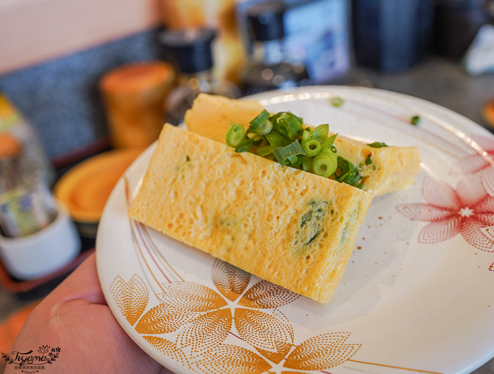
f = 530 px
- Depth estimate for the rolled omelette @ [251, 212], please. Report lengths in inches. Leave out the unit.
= 9.9
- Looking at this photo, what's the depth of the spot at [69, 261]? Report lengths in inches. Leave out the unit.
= 14.2
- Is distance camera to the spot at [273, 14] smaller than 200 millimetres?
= no
